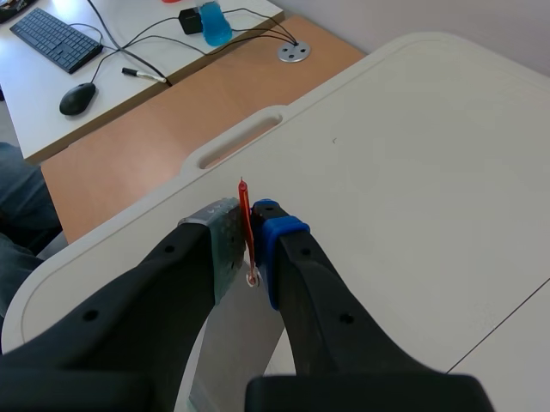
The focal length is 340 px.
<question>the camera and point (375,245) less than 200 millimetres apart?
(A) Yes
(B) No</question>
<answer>(B) No</answer>
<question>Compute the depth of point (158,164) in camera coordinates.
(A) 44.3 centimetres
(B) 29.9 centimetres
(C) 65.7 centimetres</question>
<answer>(C) 65.7 centimetres</answer>
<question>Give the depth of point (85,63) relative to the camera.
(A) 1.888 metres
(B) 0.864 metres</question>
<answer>(B) 0.864 metres</answer>
